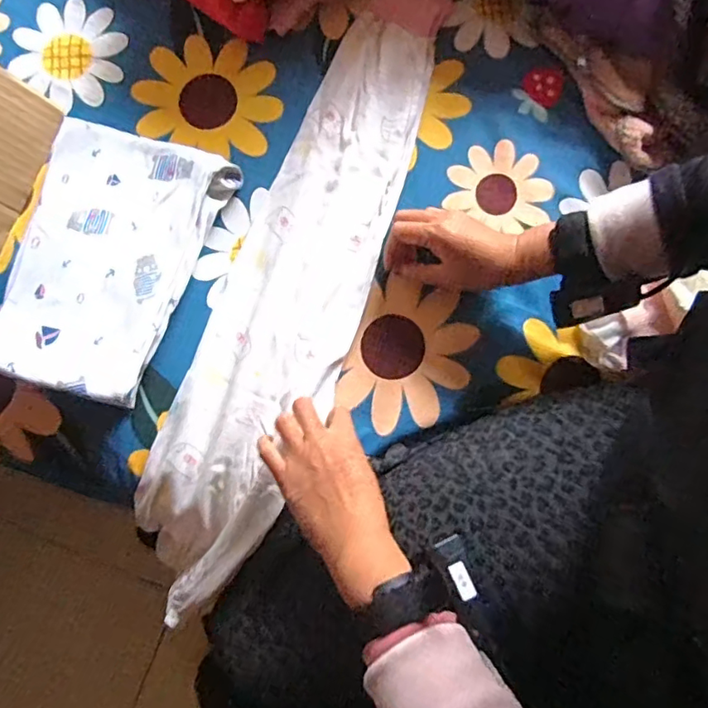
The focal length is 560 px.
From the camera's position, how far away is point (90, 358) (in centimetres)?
50.5

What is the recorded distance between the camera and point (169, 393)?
1.774 feet

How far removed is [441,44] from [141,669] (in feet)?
4.739

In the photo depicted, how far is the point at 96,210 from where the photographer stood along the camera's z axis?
0.525 metres

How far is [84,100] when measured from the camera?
1.855 feet

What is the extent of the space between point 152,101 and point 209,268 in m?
0.196

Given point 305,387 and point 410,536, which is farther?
point 305,387

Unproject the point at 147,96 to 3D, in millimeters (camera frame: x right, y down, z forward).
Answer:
(-222, -277, 575)

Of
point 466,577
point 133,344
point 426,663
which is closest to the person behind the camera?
point 426,663

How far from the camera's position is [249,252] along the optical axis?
0.558 m

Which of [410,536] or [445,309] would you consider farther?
[445,309]

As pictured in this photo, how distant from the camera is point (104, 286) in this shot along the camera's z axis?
0.515 metres

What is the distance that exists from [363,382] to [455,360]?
93 millimetres

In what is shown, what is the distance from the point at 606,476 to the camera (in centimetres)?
43.7

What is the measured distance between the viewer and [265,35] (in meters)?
0.581

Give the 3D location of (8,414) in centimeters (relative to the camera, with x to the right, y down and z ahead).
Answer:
(-34.0, 5.8, 53.3)

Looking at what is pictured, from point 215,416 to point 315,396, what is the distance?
0.331 feet

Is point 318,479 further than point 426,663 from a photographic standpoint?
Yes

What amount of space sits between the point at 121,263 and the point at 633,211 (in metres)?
0.441

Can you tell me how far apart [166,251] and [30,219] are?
0.473 ft

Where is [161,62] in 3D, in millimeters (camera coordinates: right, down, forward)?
(-209, -316, 578)

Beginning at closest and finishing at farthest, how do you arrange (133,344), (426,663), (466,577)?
(426,663) → (466,577) → (133,344)

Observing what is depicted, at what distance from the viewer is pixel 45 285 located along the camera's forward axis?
511mm
